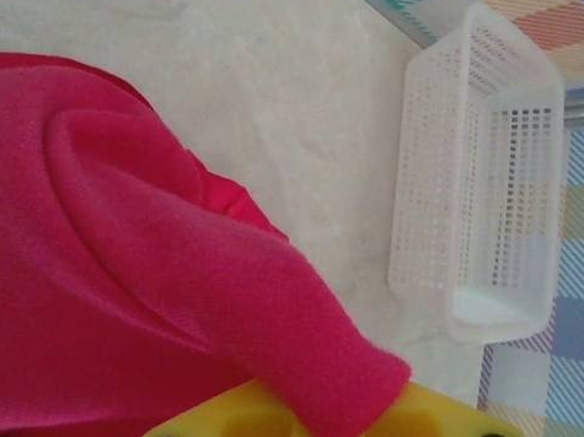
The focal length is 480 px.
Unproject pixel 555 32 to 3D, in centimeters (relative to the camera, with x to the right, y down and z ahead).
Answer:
(32.4, -23.0, 56.4)

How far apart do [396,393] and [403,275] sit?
18.04 inches

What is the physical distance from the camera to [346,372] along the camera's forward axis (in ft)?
0.234

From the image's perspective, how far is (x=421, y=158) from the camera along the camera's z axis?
0.509 metres

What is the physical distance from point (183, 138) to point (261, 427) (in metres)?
0.331

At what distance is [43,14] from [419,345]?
516mm

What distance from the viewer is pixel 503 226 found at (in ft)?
2.146

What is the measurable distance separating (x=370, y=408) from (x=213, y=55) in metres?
0.371

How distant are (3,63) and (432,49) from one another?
40.3 centimetres

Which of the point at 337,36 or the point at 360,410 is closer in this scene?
the point at 360,410

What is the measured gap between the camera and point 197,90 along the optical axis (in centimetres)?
38.6

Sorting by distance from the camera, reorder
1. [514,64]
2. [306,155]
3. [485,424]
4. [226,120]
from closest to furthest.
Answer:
1. [485,424]
2. [226,120]
3. [306,155]
4. [514,64]

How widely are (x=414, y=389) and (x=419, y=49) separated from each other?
57.7cm

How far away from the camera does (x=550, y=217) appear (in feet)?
2.020

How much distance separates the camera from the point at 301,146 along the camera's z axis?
1.509ft

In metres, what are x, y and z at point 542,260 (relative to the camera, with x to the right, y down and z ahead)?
(0.330, 0.056, 0.616)

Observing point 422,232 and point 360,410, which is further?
point 422,232

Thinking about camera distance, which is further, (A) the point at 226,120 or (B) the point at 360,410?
(A) the point at 226,120

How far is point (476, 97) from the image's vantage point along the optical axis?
65.0 cm

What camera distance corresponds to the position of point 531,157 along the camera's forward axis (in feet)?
2.095

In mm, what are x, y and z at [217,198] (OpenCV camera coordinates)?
(-58, -16, 383)

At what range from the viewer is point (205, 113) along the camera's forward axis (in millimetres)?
392

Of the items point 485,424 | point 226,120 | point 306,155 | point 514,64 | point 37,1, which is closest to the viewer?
point 485,424
